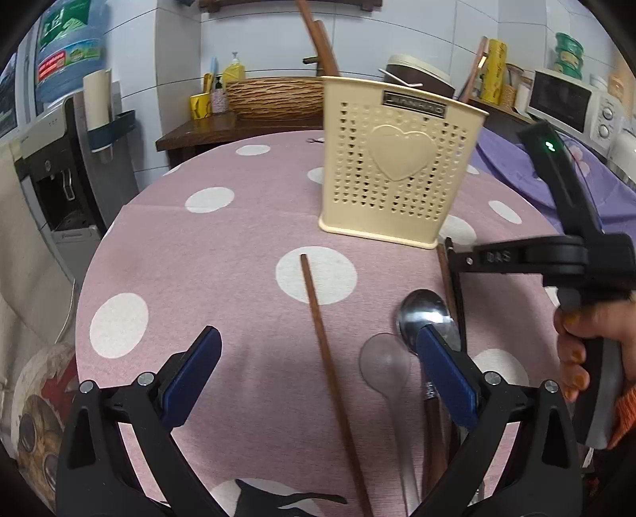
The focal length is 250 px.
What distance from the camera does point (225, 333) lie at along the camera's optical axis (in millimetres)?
165

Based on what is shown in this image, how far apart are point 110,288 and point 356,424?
25.1cm

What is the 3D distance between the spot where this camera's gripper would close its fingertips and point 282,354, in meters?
0.049

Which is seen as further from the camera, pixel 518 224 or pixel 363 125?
pixel 518 224

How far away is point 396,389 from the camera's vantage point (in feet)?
0.457

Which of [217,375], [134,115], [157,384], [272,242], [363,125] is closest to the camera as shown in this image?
[157,384]

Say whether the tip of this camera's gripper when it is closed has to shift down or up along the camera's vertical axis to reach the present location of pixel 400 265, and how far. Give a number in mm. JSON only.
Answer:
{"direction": "up", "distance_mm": 26}

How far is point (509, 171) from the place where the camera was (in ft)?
1.827

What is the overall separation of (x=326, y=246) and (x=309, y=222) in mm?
45

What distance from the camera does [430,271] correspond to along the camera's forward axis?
0.735 ft

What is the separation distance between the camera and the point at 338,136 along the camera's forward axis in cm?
18.9

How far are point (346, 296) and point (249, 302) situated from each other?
7.9 cm

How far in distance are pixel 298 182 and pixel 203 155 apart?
254mm

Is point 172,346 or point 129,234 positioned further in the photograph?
point 129,234

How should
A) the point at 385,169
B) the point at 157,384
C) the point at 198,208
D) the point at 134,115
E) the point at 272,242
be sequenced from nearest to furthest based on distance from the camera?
the point at 157,384, the point at 385,169, the point at 272,242, the point at 198,208, the point at 134,115

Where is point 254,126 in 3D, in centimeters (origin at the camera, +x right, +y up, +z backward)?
(-18.5, 37.8, -62.4)

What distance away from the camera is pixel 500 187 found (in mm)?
427

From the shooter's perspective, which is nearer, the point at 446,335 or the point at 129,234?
the point at 446,335

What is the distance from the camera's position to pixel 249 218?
273 millimetres

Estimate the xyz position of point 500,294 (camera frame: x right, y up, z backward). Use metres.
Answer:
(0.191, -0.039, -0.202)

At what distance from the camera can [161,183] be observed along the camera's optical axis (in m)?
0.344

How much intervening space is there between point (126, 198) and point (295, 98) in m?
0.680

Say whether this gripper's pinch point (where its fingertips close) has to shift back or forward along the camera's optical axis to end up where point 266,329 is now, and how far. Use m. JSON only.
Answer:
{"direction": "forward", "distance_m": 0.041}

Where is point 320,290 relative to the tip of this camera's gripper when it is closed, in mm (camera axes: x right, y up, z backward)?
(3, 7, -71)

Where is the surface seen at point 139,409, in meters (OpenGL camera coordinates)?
(-0.052, -0.044, -0.046)

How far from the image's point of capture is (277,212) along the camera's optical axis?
28.4 cm
